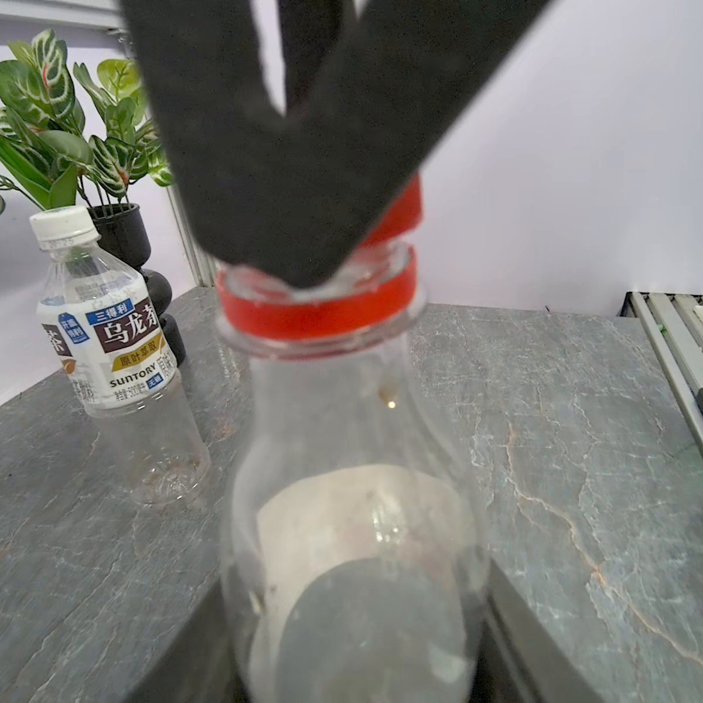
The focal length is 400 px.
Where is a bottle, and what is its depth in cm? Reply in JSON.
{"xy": [98, 318], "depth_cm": 23.6}
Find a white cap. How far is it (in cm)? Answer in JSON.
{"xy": [63, 228], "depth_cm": 22.6}
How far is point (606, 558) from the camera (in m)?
0.25
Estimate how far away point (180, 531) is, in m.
0.30
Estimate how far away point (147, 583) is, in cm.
26.6
